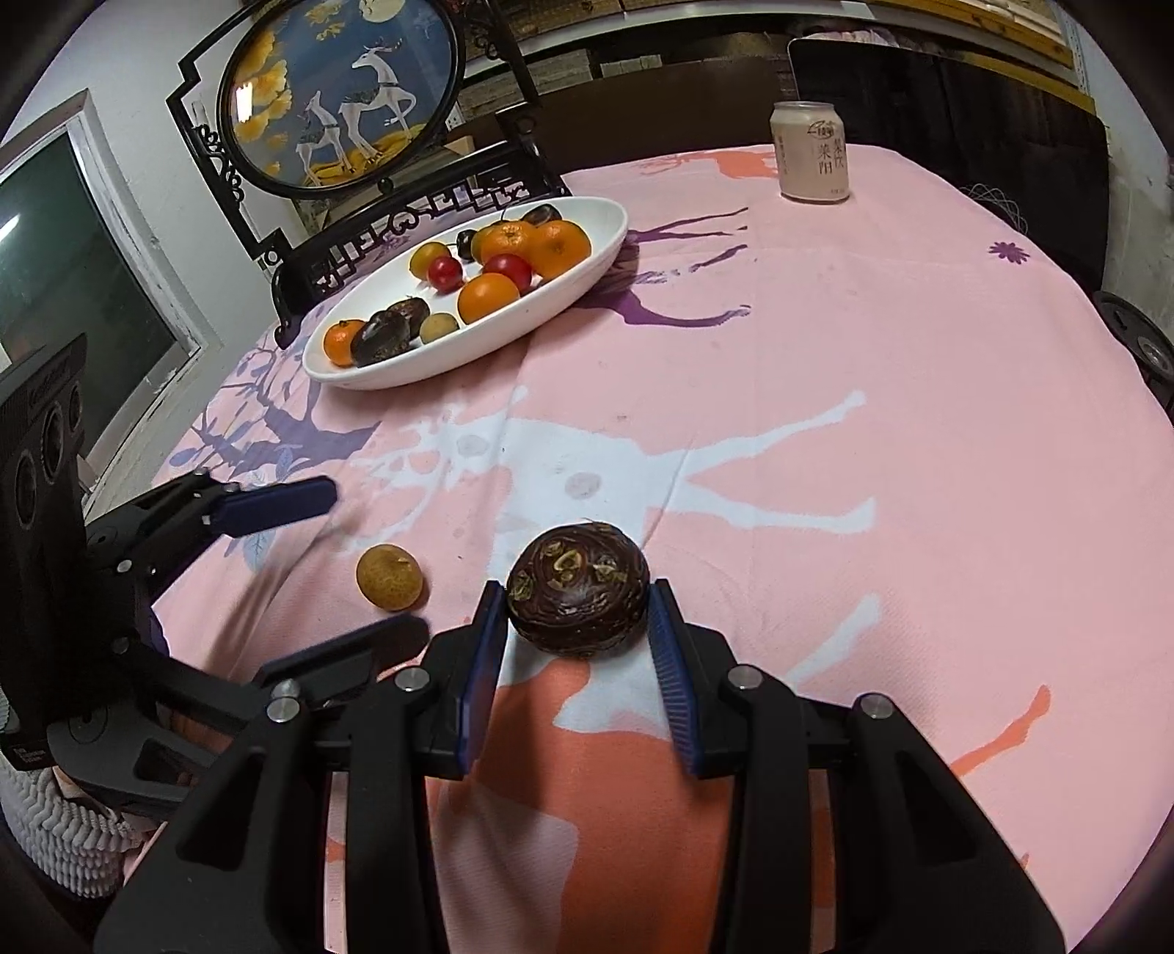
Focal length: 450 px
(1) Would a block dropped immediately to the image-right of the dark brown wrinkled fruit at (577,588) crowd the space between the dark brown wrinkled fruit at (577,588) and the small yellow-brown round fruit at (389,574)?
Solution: no
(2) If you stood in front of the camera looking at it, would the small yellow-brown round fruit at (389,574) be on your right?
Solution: yes
